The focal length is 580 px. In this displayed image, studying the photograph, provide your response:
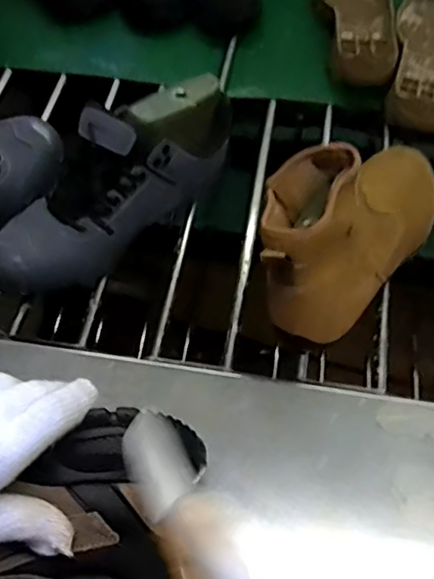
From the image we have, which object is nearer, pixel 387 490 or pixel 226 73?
pixel 387 490

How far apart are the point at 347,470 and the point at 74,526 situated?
216 millimetres

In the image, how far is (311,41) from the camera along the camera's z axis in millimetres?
792

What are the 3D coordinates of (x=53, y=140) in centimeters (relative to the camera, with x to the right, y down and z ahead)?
(-17.3, -15.7, 61.2)

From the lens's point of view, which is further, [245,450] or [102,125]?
[102,125]

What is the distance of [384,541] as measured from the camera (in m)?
0.422

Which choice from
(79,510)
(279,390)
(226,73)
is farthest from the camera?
(226,73)

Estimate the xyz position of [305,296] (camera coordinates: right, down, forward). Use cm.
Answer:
(7.4, 0.6, 48.4)

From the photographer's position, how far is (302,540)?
41.8 cm

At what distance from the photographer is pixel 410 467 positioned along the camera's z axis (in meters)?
0.450

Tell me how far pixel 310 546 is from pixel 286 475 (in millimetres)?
53

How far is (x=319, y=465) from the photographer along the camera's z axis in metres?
0.447

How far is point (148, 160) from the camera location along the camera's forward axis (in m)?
0.537

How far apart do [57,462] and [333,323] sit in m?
0.277

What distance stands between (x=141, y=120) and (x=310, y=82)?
1.021ft

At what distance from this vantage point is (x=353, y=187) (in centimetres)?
49.1

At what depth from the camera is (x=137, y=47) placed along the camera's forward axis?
818 mm

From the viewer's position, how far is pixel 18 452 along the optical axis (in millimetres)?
307

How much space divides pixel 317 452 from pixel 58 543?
0.215 metres

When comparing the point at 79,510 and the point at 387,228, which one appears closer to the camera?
the point at 79,510

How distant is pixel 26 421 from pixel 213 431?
184 mm

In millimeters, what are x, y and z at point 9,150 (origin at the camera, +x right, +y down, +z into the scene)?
(-214, -143, 594)

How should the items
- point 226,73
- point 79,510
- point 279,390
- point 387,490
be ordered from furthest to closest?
point 226,73
point 279,390
point 387,490
point 79,510
